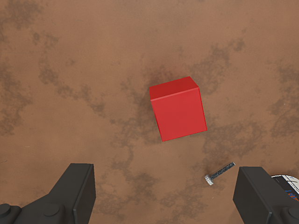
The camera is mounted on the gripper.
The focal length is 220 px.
how far away is the cube @ (178, 108) from the camera in this shot
Tell me briefly.
Maybe 0.180 m.

what depth is the spot at pixel (296, 106) at
Tell me briefly.
About 0.226 m from the camera.

Of the spot at pixel (61, 5) and the bolt @ (218, 173), which lies nearer to the camera? Tell me briefly.
The spot at pixel (61, 5) sits closer.

camera to the spot at pixel (81, 105) distance pls
Tell me briefly.
Depth: 0.219 m.

